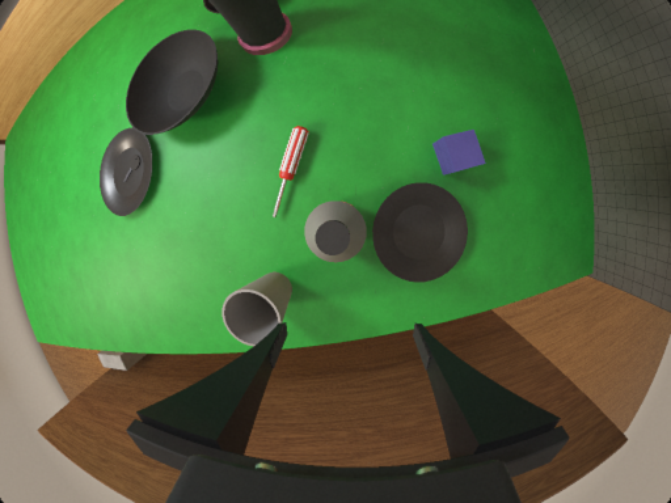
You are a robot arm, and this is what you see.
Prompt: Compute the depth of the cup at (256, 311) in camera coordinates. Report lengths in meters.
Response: About 0.353 meters.

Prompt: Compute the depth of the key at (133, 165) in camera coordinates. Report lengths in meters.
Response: About 0.360 meters.

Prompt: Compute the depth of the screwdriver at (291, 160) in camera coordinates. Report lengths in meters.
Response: About 0.336 meters.

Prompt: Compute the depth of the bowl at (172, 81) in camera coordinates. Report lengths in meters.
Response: About 0.330 meters.

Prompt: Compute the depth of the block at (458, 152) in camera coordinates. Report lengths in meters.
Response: About 0.295 meters.

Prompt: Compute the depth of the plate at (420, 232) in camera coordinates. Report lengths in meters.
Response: About 0.363 meters.

